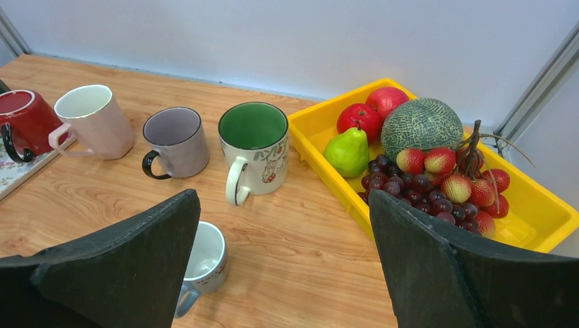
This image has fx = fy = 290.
Q1. To drag the netted melon toward the middle of the image, which side of it do you hold, right or left?
A1. left

Q2. Which side edge of the image, left or right, would the netted melon reach if pushed sideways along the longest route out?
A2. left

